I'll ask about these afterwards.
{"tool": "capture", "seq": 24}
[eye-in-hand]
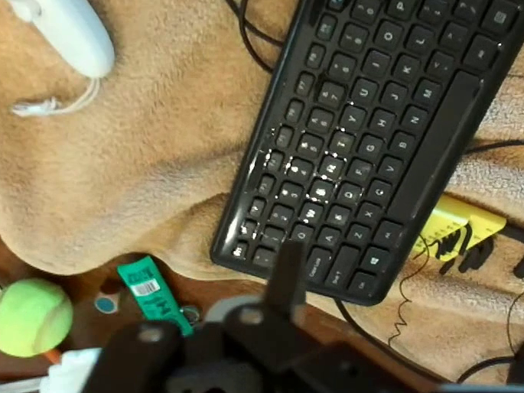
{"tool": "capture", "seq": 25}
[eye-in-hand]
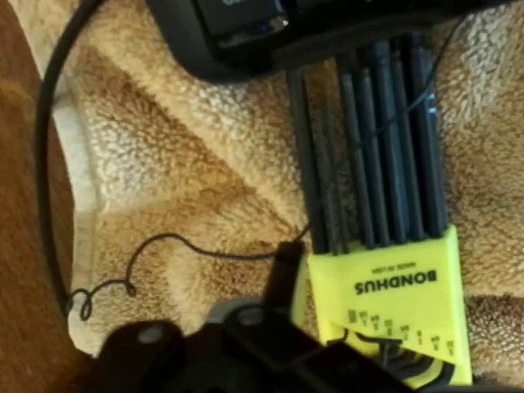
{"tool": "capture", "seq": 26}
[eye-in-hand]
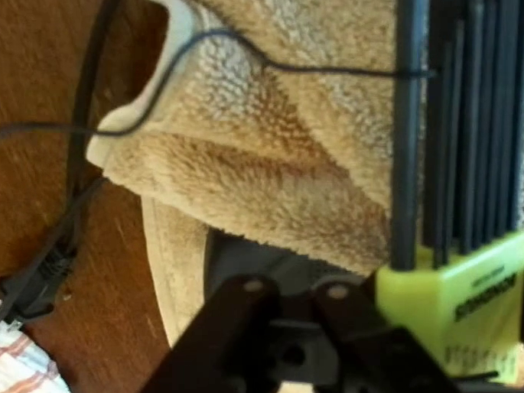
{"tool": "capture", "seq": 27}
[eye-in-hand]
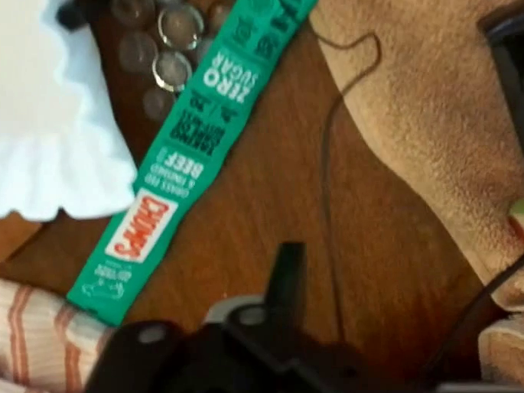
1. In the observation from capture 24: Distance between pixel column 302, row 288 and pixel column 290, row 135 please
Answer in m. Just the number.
0.234
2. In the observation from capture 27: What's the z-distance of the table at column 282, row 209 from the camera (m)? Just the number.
0.302
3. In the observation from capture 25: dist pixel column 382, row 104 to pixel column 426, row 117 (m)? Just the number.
0.015
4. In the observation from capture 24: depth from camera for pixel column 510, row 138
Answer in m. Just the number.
0.372
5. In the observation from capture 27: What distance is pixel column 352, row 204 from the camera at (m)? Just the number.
0.292
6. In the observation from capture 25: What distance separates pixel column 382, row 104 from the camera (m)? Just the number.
0.160
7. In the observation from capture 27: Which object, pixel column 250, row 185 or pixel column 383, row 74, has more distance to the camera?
pixel column 250, row 185
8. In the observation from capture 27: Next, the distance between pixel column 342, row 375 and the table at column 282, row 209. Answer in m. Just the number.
0.214
